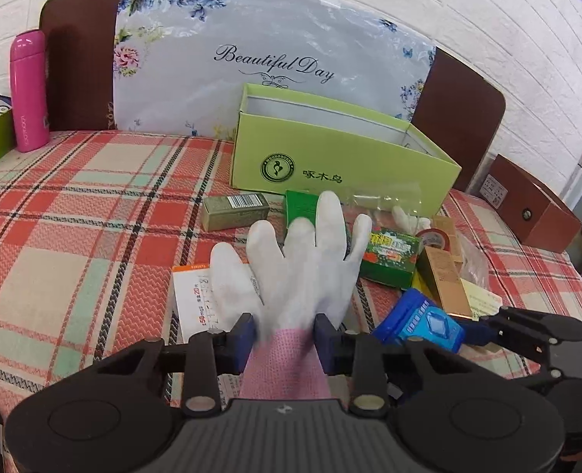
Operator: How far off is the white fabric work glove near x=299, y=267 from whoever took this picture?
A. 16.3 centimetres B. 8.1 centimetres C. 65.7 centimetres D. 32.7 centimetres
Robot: A.
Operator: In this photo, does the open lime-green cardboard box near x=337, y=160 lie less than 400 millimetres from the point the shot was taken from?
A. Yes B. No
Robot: A.
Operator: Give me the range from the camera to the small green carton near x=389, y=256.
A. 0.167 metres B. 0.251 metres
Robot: B.
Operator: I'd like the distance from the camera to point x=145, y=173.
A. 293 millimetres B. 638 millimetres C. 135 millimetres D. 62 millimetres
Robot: A.
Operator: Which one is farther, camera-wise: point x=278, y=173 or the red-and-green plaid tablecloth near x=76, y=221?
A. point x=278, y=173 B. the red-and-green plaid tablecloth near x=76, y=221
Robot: A.
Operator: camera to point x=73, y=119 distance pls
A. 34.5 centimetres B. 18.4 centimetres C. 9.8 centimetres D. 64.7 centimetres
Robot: A.
